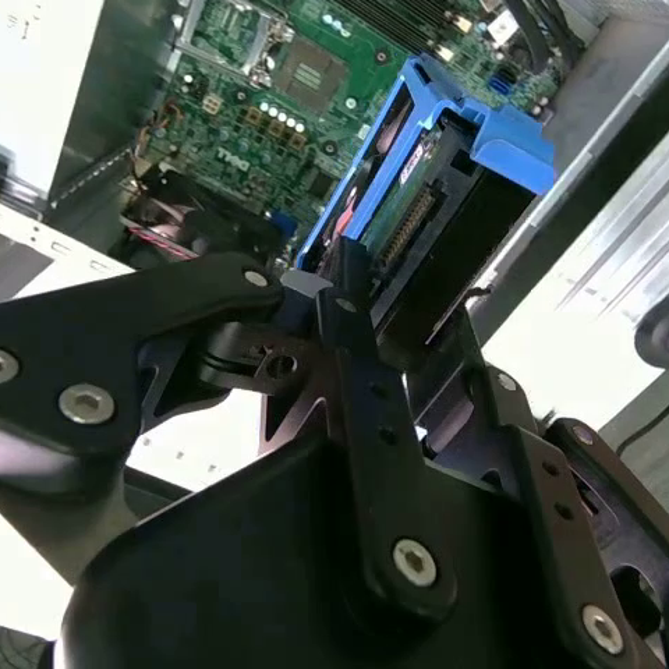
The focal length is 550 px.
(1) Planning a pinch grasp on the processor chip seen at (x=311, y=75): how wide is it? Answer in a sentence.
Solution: A gripper closing on the processor chip seen at (x=311, y=75) needs an opening of about 43 mm.
